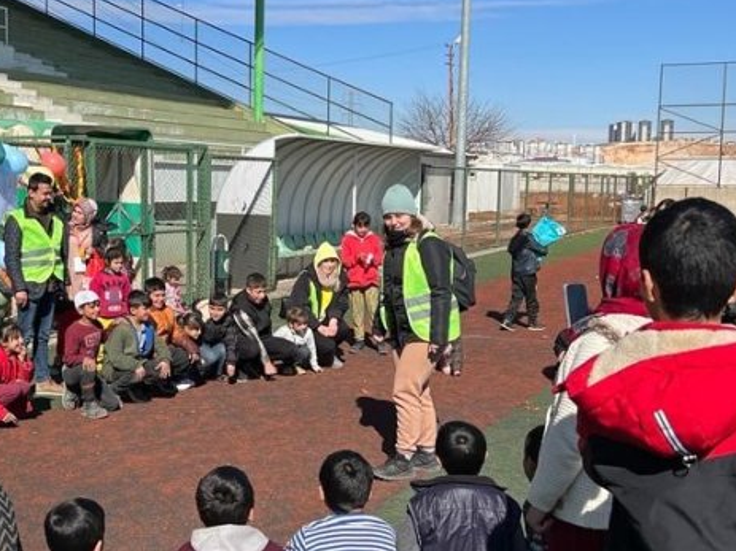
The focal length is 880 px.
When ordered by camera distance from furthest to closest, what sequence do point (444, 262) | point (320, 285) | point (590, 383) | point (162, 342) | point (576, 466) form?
point (320, 285) → point (162, 342) → point (444, 262) → point (576, 466) → point (590, 383)

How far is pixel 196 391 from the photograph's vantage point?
26.8ft

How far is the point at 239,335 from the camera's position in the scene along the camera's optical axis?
8.69 metres

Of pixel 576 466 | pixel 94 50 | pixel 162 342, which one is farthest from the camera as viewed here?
pixel 94 50

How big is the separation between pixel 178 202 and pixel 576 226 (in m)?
22.9

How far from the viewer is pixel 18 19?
2540 cm

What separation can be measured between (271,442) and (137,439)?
40.0 inches

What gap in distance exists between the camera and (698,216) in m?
2.02

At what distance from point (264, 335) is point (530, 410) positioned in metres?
2.71

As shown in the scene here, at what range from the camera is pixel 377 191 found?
60.0ft

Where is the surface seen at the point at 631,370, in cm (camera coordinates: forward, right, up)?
(192, 54, -20)

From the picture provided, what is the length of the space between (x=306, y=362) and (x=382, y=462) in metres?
3.06

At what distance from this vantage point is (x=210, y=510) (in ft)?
10.0

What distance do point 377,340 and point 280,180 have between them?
5.54 meters

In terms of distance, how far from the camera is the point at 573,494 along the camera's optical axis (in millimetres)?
2843

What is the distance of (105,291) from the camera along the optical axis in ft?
25.7

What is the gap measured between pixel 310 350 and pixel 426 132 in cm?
5744

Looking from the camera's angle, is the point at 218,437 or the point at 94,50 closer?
the point at 218,437

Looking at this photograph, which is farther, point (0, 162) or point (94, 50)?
point (94, 50)

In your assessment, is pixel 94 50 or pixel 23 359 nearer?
pixel 23 359

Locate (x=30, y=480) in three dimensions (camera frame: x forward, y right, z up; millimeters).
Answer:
(5481, -2191, -1341)

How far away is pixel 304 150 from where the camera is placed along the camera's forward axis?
15326 millimetres

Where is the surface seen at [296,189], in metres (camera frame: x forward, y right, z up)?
(15.84, -1.31, 1.54)
